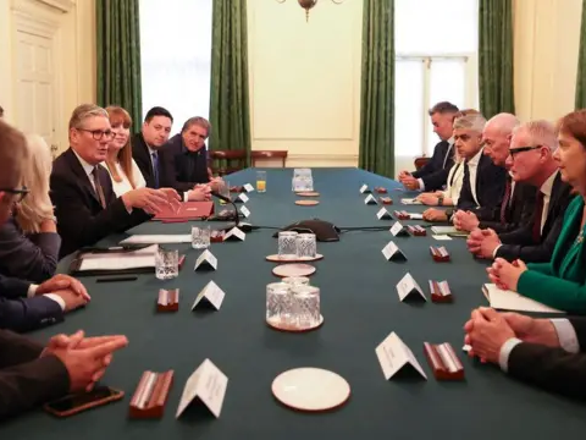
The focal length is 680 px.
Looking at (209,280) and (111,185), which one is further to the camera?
(111,185)

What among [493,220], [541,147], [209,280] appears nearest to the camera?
[209,280]

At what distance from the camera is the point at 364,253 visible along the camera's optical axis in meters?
2.65

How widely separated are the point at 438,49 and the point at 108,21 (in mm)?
3935

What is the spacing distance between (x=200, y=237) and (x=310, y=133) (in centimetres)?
577

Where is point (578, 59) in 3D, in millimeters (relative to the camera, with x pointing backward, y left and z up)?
(-6611, -2778, 1564)

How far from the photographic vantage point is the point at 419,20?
26.8 ft

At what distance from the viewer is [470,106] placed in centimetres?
819

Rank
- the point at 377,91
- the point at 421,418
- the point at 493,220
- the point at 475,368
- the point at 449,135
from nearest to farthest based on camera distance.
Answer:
1. the point at 421,418
2. the point at 475,368
3. the point at 493,220
4. the point at 449,135
5. the point at 377,91

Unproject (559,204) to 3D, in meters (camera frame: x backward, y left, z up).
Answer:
(-2.62, -1.03, 0.06)

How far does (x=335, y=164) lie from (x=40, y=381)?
736 centimetres

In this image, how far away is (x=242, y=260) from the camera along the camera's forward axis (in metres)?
2.51

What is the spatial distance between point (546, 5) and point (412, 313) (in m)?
6.52

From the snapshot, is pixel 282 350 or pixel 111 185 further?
pixel 111 185

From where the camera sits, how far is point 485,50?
7871 millimetres

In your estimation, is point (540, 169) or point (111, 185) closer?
point (540, 169)

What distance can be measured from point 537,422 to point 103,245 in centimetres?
213

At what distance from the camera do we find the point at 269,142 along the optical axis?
8415 millimetres

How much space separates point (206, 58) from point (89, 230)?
5.64 m

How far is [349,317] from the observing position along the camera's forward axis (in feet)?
5.86

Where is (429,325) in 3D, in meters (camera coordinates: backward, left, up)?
(-1.70, -0.34, -0.26)

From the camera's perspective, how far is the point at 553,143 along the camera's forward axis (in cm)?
276

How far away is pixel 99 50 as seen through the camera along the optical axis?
26.1ft
